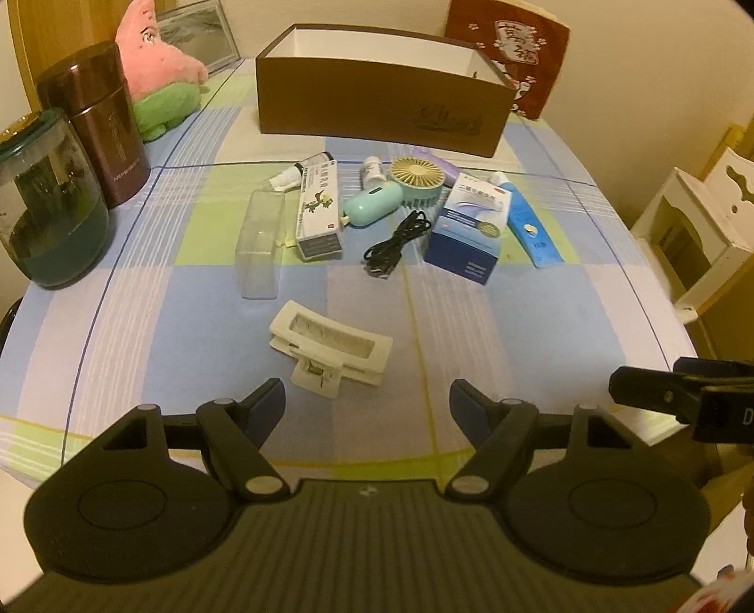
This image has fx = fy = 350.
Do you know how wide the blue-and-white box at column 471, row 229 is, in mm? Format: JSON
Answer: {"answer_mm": 64}
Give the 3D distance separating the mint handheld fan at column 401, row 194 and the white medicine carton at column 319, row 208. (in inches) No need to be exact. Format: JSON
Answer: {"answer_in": 4}
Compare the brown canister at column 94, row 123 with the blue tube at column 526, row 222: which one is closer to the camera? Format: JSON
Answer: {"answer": "brown canister"}
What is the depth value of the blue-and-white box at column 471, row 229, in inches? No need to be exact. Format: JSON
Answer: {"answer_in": 12}
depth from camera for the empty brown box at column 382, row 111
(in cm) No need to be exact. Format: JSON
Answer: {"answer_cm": 42}
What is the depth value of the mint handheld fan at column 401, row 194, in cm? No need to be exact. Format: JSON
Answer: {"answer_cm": 36}
